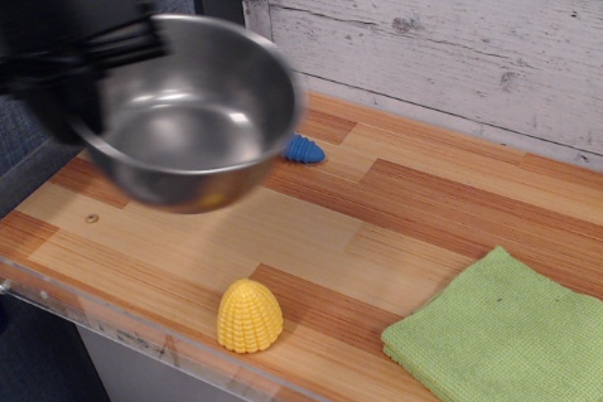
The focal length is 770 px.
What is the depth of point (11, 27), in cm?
31.4
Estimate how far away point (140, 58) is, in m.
0.362
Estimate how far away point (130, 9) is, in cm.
34.1
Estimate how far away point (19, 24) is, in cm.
31.5
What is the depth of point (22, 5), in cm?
30.7
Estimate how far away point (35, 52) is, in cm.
32.8
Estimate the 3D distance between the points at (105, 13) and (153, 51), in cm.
2.9
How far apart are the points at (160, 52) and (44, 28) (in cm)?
5.7
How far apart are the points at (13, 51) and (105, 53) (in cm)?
4.1
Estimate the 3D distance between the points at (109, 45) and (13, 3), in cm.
5.4
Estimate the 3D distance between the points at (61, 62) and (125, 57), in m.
0.028
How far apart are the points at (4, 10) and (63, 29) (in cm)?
2.5
